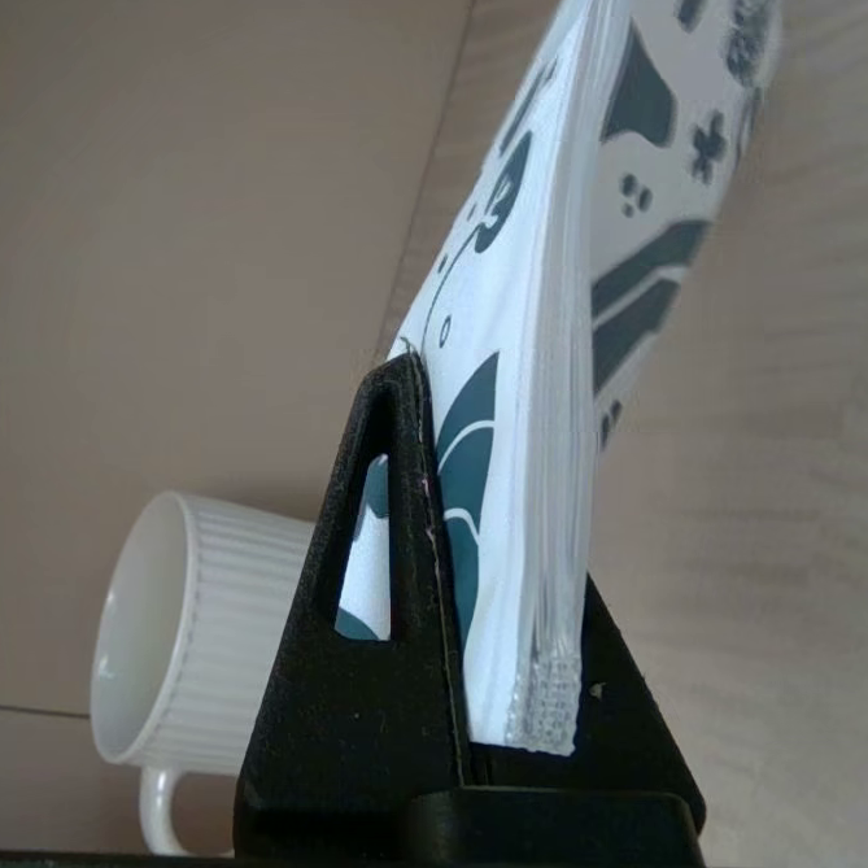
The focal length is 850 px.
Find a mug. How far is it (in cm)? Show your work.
Location: (208, 571)
Opposite edges: (139, 803), (227, 503)
Size in the image = √((227 − 139)² + (803 − 503)²) = 313 px
Actual size ≈ 10.3 cm
Distance from the camera = focal length × actual size / size in the image = 850 × 10.3 / 313 = 28.0 cm
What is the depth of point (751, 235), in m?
0.237
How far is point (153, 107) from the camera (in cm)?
35.9
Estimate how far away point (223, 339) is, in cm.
37.9
